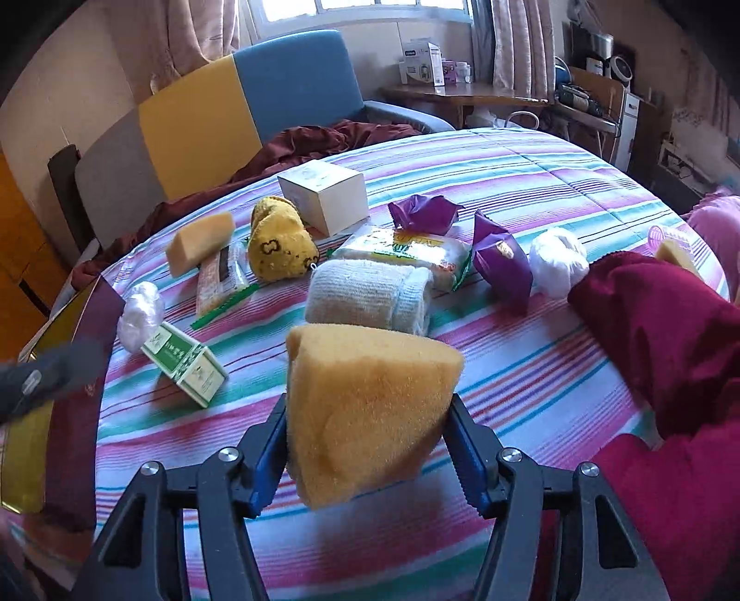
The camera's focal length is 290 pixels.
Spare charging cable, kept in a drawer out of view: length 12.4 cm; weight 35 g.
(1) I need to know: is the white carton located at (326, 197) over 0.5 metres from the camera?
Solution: no
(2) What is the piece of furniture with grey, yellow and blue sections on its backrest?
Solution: It is a sofa.
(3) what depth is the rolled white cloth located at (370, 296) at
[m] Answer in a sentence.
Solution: The depth of the rolled white cloth located at (370, 296) is 0.145 metres.
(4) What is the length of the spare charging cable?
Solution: 12.4 cm
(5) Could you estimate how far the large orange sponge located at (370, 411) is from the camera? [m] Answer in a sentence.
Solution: Measured from the camera, the large orange sponge located at (370, 411) is 0.087 metres away.
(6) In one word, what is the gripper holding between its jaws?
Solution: Sponge
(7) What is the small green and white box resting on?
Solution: It is resting on the striped tablecloth.
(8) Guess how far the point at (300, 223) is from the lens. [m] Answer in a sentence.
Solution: The depth of the point at (300, 223) is 0.212 metres.
